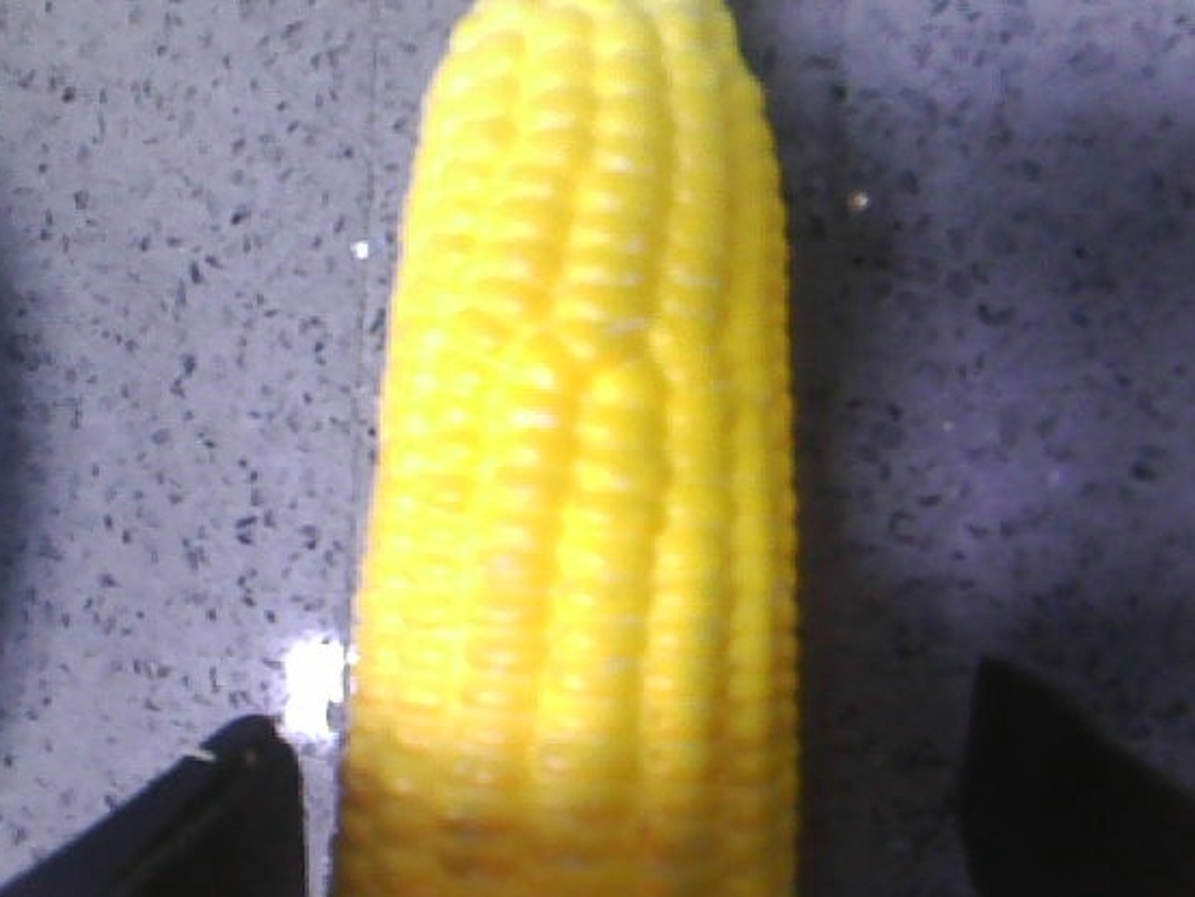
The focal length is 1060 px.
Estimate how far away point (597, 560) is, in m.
0.095
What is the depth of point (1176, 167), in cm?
12.8
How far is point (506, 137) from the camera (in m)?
0.102
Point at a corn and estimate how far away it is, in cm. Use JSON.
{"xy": [567, 844], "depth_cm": 9.3}
